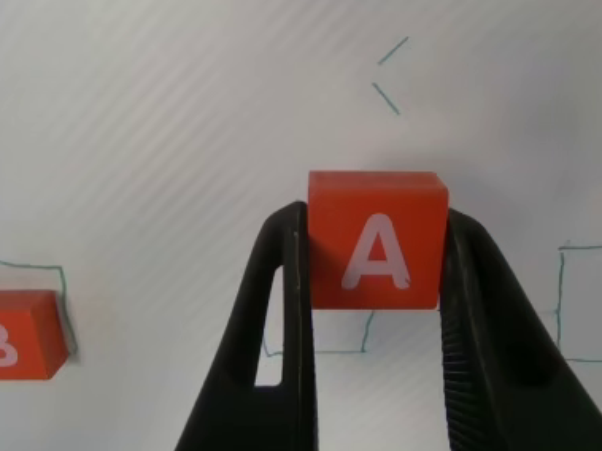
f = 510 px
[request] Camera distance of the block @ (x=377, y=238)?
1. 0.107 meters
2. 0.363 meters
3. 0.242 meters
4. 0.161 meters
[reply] 1. 0.107 meters
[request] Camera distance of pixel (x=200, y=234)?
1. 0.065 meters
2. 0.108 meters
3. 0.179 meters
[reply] 3. 0.179 meters
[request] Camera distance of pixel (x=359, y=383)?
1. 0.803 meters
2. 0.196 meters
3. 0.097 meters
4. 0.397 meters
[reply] 2. 0.196 meters
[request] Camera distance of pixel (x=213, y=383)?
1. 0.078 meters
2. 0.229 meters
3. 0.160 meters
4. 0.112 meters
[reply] 1. 0.078 meters
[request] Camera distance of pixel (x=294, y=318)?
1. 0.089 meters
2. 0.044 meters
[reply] 1. 0.089 meters
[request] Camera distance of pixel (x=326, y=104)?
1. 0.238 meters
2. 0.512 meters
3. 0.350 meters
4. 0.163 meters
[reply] 4. 0.163 meters
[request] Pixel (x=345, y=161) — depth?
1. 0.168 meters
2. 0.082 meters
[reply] 1. 0.168 meters
